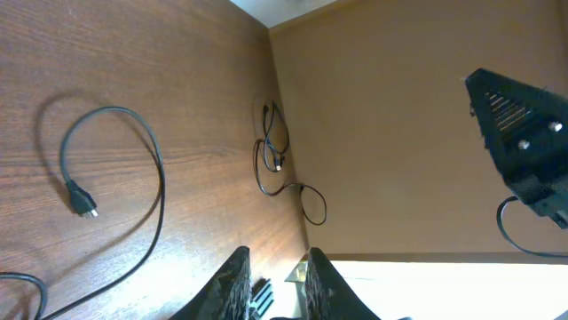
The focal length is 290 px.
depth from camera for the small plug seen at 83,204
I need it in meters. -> 0.36m
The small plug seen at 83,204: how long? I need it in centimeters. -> 5cm
